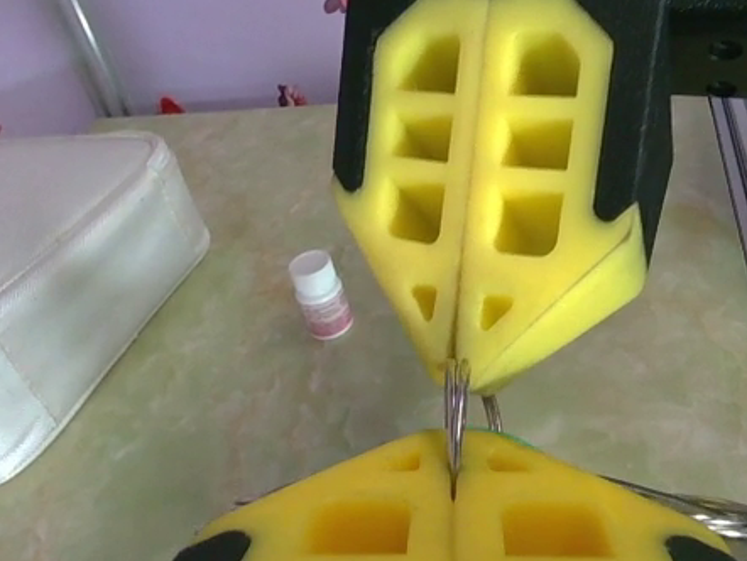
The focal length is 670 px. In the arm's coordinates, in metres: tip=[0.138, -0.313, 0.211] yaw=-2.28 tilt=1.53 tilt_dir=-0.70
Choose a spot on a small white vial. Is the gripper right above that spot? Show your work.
Small white vial: at (320, 293)
Going straight down, the gripper lands: below the image
Gap right in the image ≈ -0.109 m
Gap up in the image ≈ 0.242 m
Image right, in the arm's axes = (cos(yaw), sin(yaw)) = (cos(-2.28), sin(-2.28)) = (-0.651, -0.759)
Image up, in the arm's axes = (-sin(yaw), cos(yaw)) = (0.759, -0.651)
Move = gap right * image right + gap up * image up = -0.109 * (-0.651, -0.759) + 0.242 * (0.759, -0.651) = (0.255, -0.075) m
New position = tip + move = (0.138, -0.313) + (0.255, -0.075) = (0.393, -0.388) m
Distance to move = sqrt(0.255^2 + (-0.075)^2) = 0.266 m
Lined up (within 0.02 m)? 0.266 >= 0.02, so no
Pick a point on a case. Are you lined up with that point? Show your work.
Case: at (49, 245)
Going straight down, the gripper lands: below the image
Gap right in the image ≈ -0.260 m
Gap up in the image ≈ 0.247 m
Image right, in the arm's axes = (cos(yaw), sin(yaw)) = (cos(-2.28), sin(-2.28)) = (-0.651, -0.759)
Image up, in the arm's axes = (-sin(yaw), cos(yaw)) = (0.759, -0.651)
Move = gap right * image right + gap up * image up = -0.260 * (-0.651, -0.759) + 0.247 * (0.759, -0.651) = (0.357, 0.037) m
New position = tip + move = (0.138, -0.313) + (0.357, 0.037) = (0.495, -0.276) m
Distance to move = sqrt(0.357^2 + 0.037^2) = 0.359 m
Lined up (within 0.02 m)? 0.359 >= 0.02, so no
